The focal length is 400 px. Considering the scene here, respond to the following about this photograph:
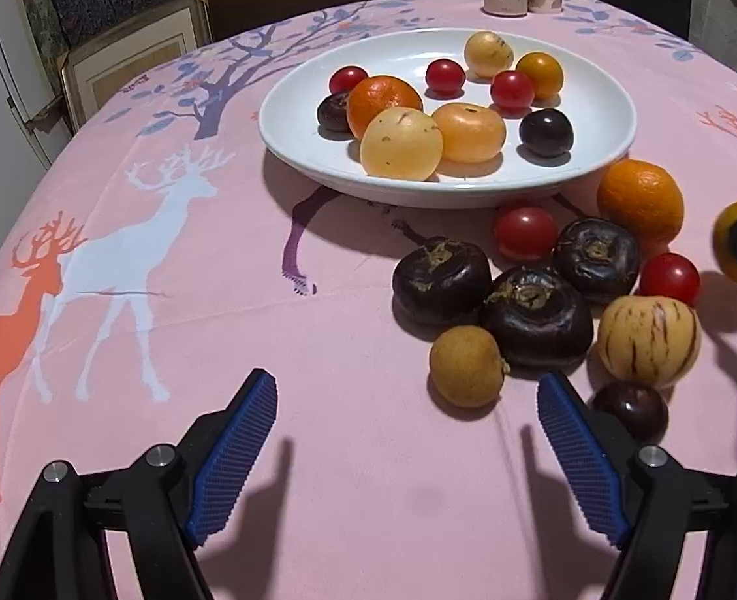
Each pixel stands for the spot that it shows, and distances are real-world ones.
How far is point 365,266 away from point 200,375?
9.5cm

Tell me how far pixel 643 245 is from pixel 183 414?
0.223 metres

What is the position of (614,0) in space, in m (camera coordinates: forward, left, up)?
(0.938, -0.868, 1.075)

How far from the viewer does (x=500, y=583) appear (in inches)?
4.02

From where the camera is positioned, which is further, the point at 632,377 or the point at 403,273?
the point at 403,273

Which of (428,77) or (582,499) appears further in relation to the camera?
(428,77)

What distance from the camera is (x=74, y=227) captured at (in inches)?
10.22

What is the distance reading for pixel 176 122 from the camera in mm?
352

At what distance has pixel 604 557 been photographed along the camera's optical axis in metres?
0.098

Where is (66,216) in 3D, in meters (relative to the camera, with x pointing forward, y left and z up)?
(0.271, 0.265, 0.065)

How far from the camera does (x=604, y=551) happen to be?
99 millimetres

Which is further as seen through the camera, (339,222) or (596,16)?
(596,16)

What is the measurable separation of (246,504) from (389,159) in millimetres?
164

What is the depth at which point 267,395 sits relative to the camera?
0.114 m

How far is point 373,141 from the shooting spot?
0.613 feet

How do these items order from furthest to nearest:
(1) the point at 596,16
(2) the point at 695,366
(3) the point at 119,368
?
1. (1) the point at 596,16
2. (3) the point at 119,368
3. (2) the point at 695,366

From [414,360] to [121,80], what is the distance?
4.948 feet

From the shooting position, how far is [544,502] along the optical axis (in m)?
0.116

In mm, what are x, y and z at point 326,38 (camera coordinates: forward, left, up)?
(452, 65, 345)

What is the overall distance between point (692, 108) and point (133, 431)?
1.544 feet

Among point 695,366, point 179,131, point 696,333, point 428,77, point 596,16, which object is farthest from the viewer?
point 596,16

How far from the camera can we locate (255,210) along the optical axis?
0.237 meters

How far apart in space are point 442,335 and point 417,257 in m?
0.041
